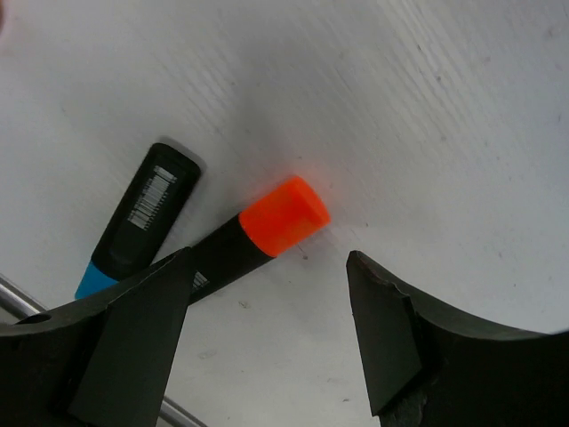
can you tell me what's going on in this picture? two chunky black markers, one with a bright orange end and one with a blue end, are lying on a pale surface. the dark jaws of a gripper reach in from the bottom, and part of a silver metal bar shows at the lower left.
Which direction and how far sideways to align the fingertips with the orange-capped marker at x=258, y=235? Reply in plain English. Seen from the wrist camera, the orange-capped marker at x=258, y=235 is offset from the fingertips by 0.5 cm to the left.
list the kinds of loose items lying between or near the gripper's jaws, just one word markers
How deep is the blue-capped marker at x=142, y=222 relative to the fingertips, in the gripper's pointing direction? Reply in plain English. For the fingertips to be even with the blue-capped marker at x=142, y=222, the arm must advance 1.7 cm.
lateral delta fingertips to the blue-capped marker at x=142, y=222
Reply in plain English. The arm's lateral step to align the jaws with the blue-capped marker at x=142, y=222 is 5.9 cm to the left.
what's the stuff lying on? it's all on a plain, light grey or whitish flat surface.
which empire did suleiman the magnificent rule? he ruled the ottoman empire.
